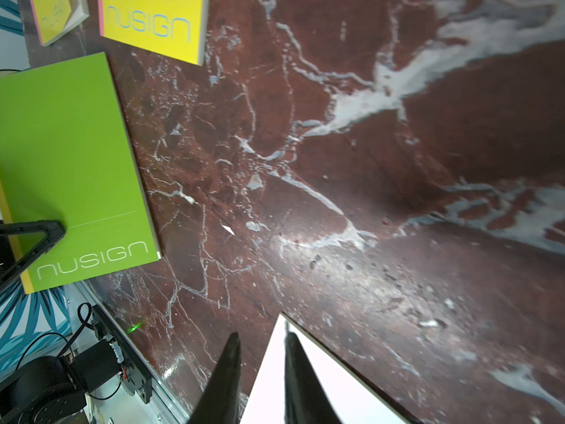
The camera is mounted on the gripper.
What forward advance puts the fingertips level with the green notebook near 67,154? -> around 186 millimeters
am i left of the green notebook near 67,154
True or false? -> false
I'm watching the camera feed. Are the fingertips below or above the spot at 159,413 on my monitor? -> above
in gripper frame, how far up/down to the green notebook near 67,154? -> up: 24 millimeters
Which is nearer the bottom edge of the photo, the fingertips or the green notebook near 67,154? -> the fingertips
